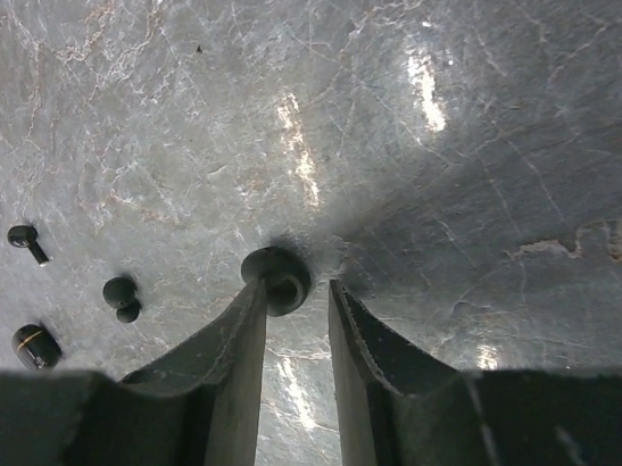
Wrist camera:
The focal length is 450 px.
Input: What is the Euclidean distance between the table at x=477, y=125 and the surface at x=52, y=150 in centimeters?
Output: Approximately 21.2 cm
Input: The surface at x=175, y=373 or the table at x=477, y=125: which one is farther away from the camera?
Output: The table at x=477, y=125
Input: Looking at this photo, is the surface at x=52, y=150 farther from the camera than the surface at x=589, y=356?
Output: Yes
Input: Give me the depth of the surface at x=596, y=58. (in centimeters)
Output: Approximately 8.4 cm
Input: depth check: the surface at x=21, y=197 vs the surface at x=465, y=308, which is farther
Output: The surface at x=21, y=197
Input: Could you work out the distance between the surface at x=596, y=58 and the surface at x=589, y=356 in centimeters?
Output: Approximately 7.2 cm
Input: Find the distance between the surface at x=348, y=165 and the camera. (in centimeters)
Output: Approximately 12.7 cm
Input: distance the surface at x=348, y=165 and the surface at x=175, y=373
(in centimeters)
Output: Approximately 7.5 cm
